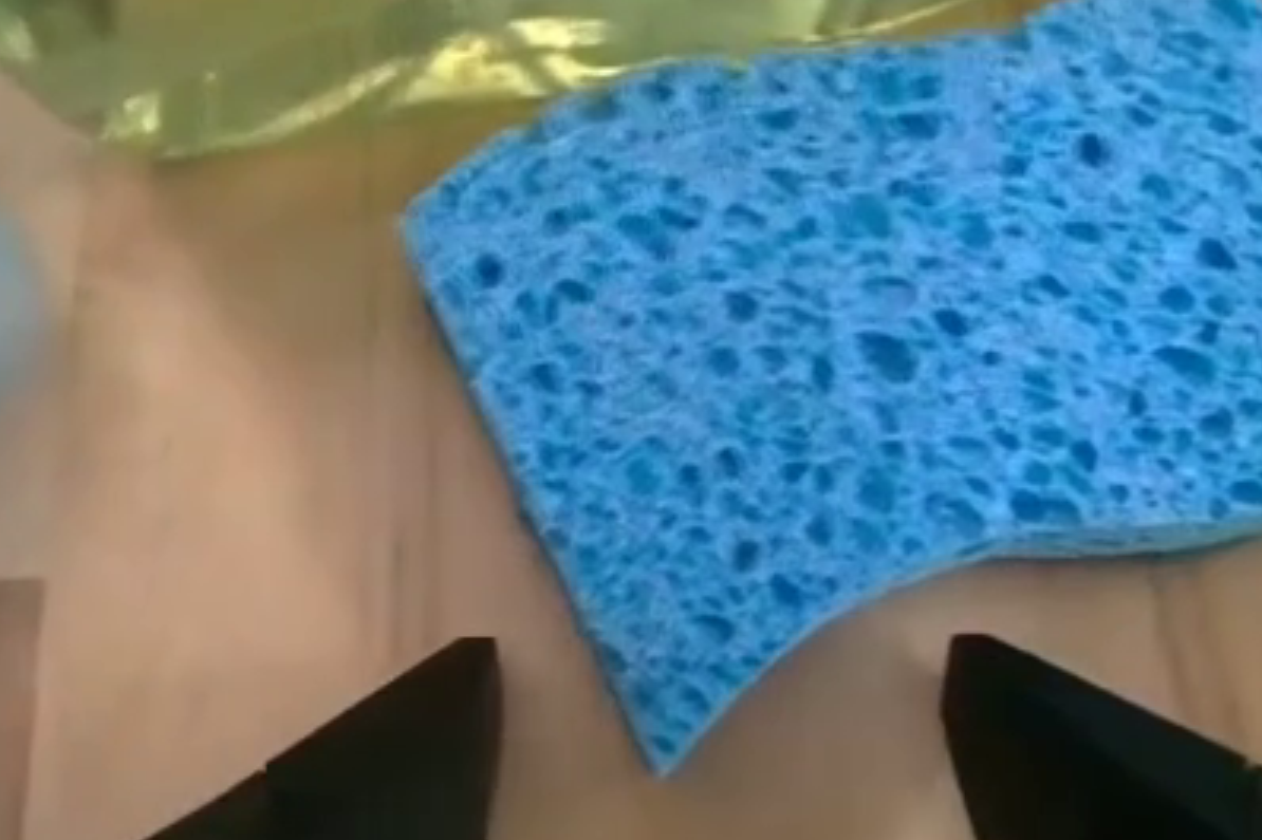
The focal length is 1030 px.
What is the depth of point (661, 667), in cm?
9.9
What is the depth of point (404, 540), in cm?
11.4
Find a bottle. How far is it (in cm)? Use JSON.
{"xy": [201, 39], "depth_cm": 12.9}
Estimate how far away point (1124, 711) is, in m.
0.084
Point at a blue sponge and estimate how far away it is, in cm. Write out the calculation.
Position in the image: (1035, 293)
Opposite edges: (876, 48), (1079, 554)
Apparent size = sqrt((1079 - 876)**2 + (554 - 48)**2) = 545 px
Actual size ~ 5.9 cm
Depth = focal length * actual size / apparent size = 1030 * 5.9 / 545 = 11.2 cm
